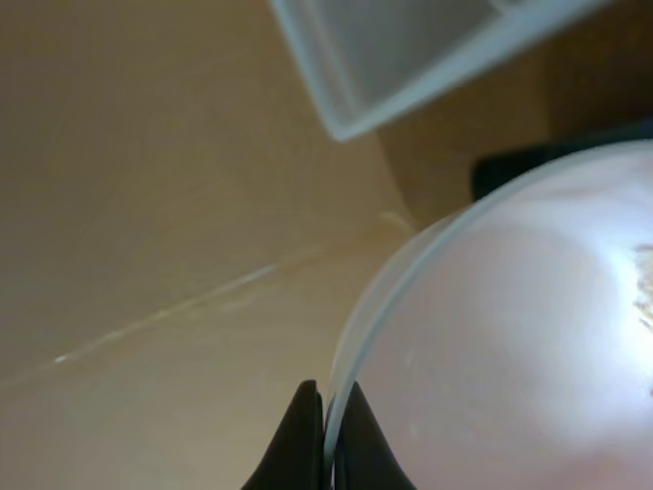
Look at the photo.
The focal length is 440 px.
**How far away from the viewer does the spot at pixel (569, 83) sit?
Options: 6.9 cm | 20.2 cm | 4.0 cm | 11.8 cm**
20.2 cm

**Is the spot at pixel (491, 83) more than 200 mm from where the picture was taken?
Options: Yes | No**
Yes

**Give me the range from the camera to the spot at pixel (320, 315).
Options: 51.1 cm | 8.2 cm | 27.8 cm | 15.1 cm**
51.1 cm

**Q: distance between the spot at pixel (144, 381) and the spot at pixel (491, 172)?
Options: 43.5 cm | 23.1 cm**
43.5 cm

